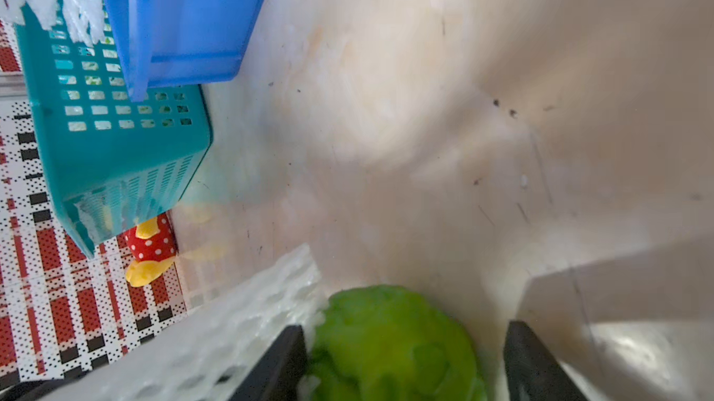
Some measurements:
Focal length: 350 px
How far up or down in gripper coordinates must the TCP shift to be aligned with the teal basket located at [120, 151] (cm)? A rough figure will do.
It's 3 cm down.
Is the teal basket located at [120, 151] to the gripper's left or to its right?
Left!
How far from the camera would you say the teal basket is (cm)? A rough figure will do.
Its depth is about 26 cm.
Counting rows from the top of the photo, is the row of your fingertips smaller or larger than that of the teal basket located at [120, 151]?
The row number is larger for the fingertips.
